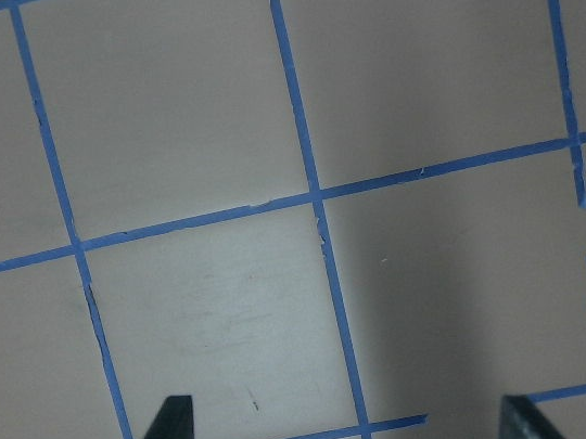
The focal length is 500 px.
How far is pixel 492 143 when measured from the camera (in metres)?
0.462

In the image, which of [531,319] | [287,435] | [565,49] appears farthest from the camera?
[287,435]

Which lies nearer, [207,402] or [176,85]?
[176,85]

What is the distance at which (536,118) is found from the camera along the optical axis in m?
0.456

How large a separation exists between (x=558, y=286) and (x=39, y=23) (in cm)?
55.3

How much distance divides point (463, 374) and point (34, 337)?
0.436 meters

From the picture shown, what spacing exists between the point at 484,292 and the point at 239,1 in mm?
358

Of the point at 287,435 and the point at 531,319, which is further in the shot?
the point at 287,435

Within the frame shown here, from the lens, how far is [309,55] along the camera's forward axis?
1.528 feet

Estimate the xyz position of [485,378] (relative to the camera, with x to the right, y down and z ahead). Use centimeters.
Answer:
(19.0, 15.7, 48.8)

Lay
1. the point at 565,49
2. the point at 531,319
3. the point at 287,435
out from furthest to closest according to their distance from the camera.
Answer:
the point at 287,435, the point at 531,319, the point at 565,49

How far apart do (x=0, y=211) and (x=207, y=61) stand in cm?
25.6

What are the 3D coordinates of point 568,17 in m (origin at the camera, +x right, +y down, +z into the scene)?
(0.246, -0.181, 0.444)

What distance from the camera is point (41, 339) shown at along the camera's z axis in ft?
1.703

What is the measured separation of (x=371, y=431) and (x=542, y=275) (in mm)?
228

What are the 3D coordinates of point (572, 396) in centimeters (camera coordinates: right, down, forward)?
(27.4, 17.4, 48.3)

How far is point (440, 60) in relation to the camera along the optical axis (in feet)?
1.499

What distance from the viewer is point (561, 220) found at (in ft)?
1.524

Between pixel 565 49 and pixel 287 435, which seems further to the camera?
pixel 287 435

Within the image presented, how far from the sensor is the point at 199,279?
0.499 m

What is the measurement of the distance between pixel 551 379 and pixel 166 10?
0.511 meters

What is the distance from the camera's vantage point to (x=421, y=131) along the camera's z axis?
0.465 meters

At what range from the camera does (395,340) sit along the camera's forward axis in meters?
0.491
